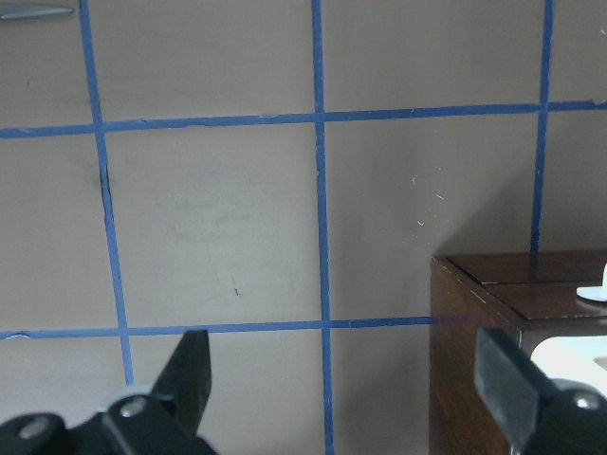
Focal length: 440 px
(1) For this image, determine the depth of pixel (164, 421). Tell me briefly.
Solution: I'd say 9.2 cm.
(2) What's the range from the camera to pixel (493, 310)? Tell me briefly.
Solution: It's roughly 34.0 cm from the lens.
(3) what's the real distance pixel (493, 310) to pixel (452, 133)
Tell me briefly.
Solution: Looks like 21.6 cm.
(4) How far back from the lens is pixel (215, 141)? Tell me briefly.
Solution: 48.1 cm from the camera.
